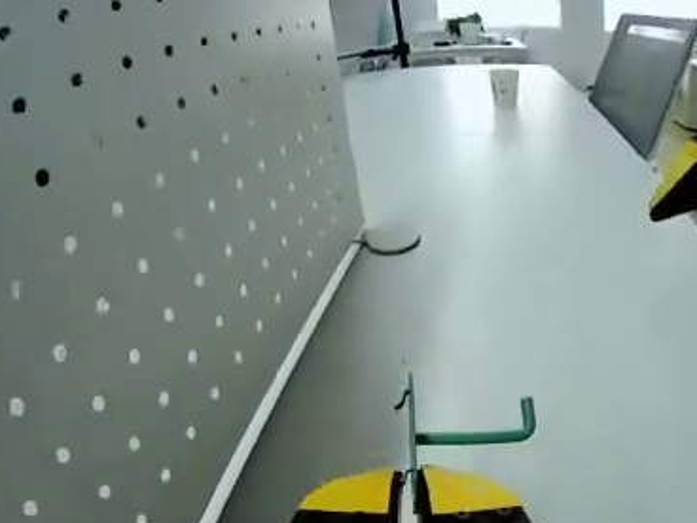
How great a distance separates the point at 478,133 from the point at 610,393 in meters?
0.549

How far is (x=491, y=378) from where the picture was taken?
224 mm

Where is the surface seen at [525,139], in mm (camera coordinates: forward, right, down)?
(588, 283, -204)

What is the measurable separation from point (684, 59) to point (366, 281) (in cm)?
78.2

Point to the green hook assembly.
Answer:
(459, 438)

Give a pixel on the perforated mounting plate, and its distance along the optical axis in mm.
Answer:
(76,198), 117 mm

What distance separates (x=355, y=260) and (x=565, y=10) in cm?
584.6

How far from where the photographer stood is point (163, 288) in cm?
16.1

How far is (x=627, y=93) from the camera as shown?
72.4 centimetres

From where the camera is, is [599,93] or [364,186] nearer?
[364,186]

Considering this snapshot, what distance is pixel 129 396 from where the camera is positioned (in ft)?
0.455

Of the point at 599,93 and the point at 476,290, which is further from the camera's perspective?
the point at 599,93

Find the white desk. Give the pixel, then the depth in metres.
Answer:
(588,292), 0.266 metres

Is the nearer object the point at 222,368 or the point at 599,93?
the point at 222,368

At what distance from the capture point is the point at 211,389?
18.9cm

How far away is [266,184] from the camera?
234mm

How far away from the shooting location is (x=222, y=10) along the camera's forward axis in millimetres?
174

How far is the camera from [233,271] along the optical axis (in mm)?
209

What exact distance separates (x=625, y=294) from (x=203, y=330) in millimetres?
290

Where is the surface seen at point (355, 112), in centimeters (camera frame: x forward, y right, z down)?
(95.0, 0.9, -36.8)
